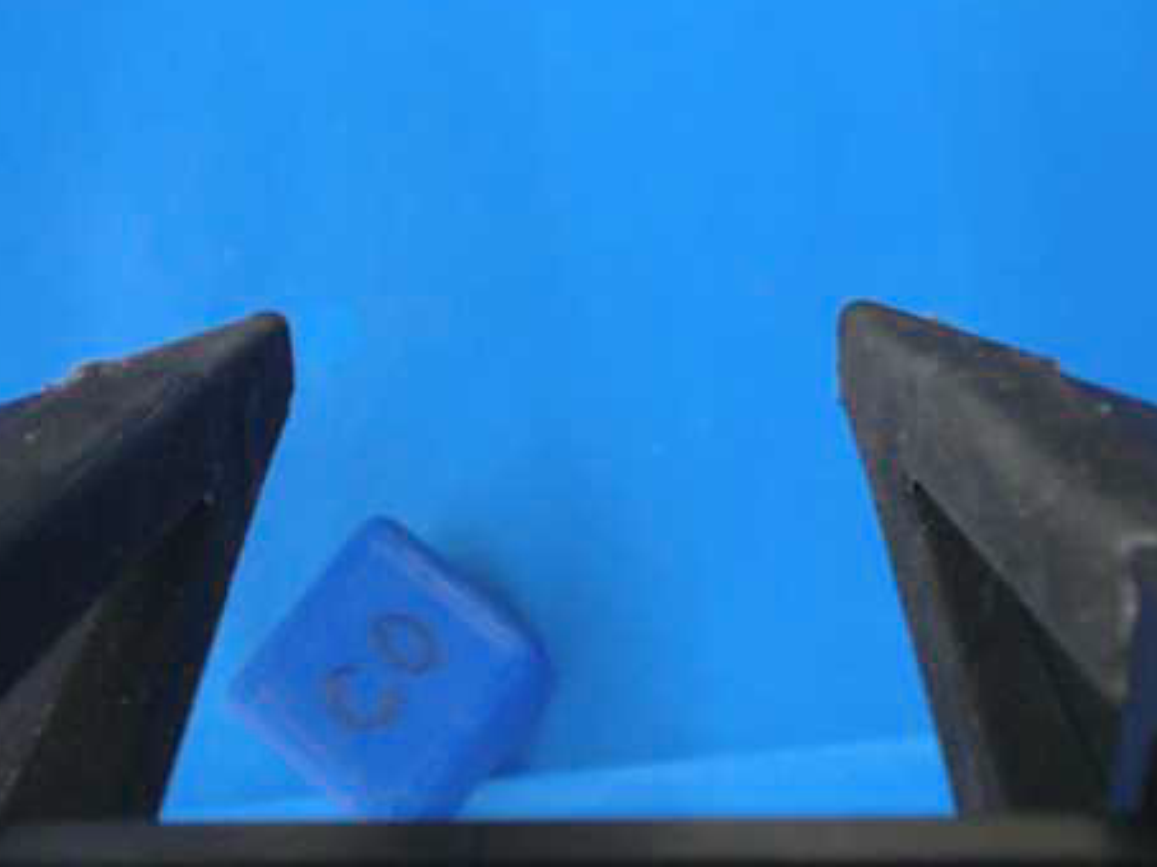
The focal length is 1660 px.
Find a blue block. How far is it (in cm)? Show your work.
Position in the image: (398, 687)
Endpoints: (299, 604), (496, 766)
Size in the image = sqrt((496 - 299)**2 + (766 - 604)**2) = 255 px
Physical size ~ 4.4 cm
Depth = focal length * physical size / size in the image = 1660 * 4.4 / 255 = 28.6 cm
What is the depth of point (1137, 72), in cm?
33.7
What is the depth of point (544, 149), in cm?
33.8
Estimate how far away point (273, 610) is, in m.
0.31
